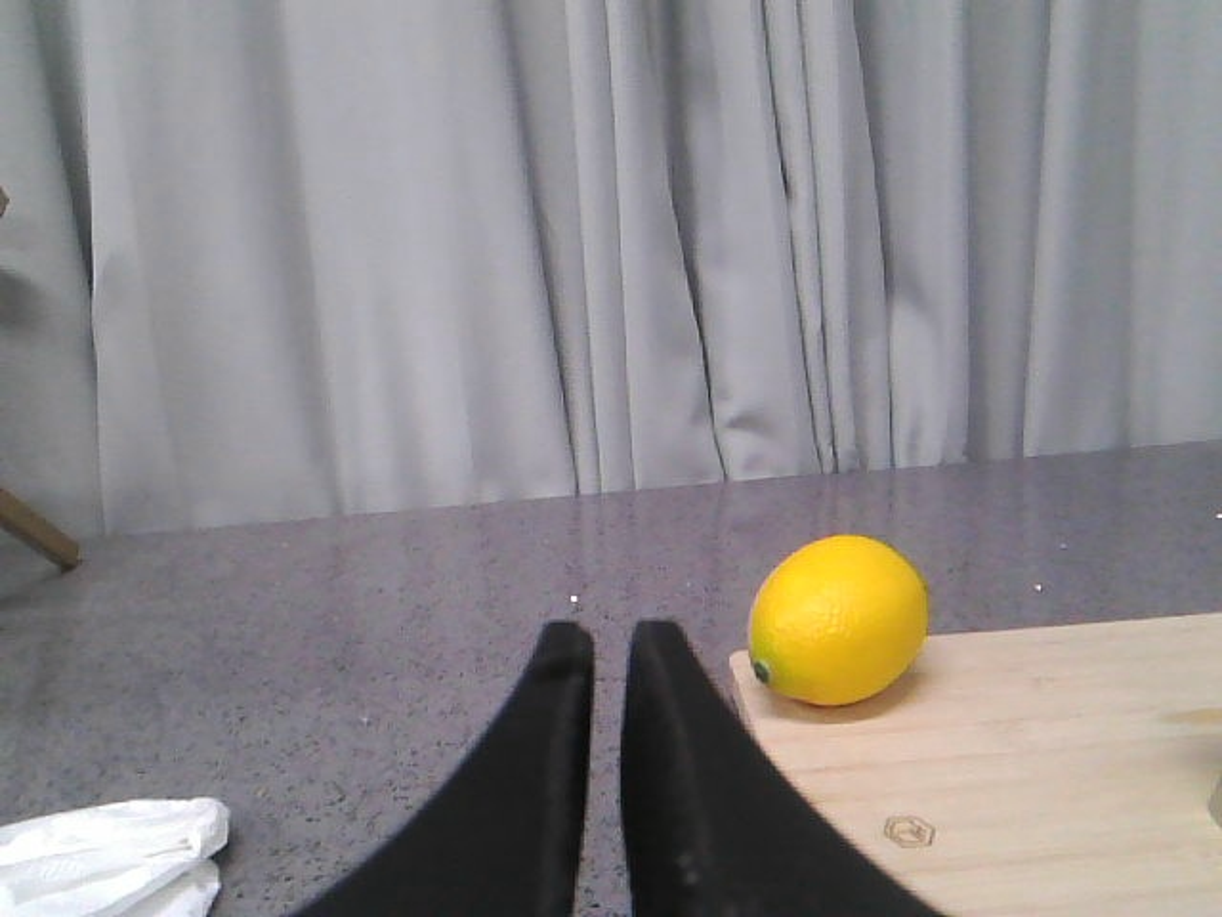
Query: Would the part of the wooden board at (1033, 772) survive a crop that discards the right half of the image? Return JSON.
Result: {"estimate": "no"}
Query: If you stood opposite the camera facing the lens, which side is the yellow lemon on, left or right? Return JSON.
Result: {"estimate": "left"}
